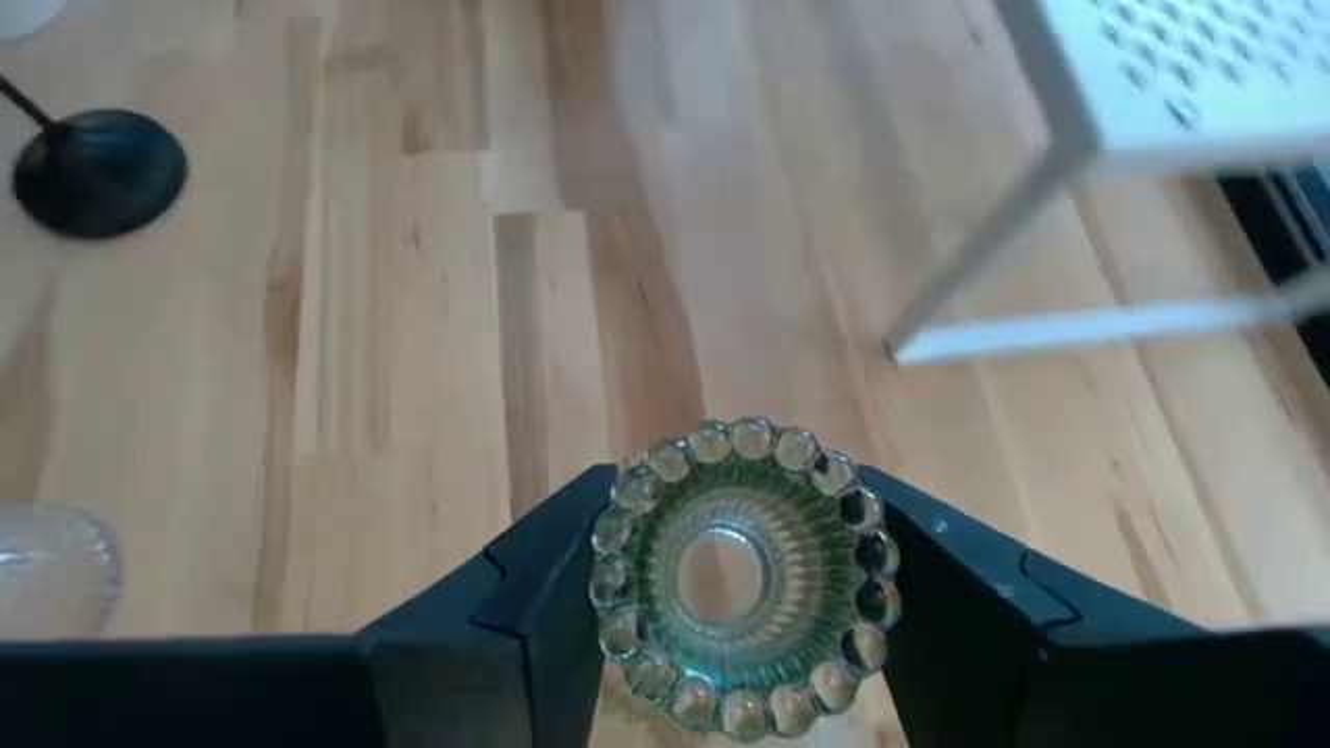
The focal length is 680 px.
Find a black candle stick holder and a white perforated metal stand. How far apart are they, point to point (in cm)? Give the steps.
Black candle stick holder: pixel (104, 163), depth ≈ 29.8 cm
White perforated metal stand: pixel (1179, 84), depth ≈ 18.6 cm
Gap across the image ≈ 39.7 cm
Depth gap = 29.8 - 18.6 = 11.2 cm
Total distance = √(gap across the image² + depth gap²) = √(39.7² + 11.2²) = 41.2 cm
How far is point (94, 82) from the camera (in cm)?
33.3
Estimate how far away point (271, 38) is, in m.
0.354
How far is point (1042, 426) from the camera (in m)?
0.314
